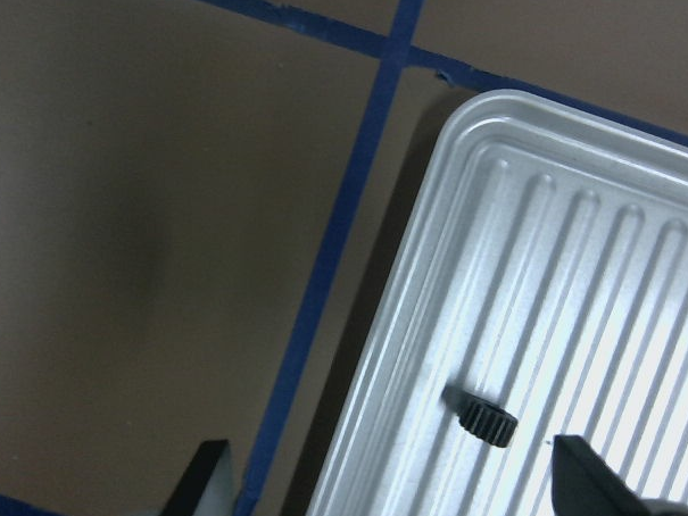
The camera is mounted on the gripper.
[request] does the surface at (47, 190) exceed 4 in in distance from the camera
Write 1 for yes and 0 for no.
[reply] 1
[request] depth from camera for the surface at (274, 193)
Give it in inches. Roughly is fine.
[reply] About 9 in.
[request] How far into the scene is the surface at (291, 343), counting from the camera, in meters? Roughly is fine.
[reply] Roughly 0.23 m from the viewpoint.
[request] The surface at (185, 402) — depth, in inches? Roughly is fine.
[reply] Around 9 in.
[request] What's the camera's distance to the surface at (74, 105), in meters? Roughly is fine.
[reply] I'd estimate 0.23 m.
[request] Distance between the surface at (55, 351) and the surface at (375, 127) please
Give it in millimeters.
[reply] They're about 170 mm apart.
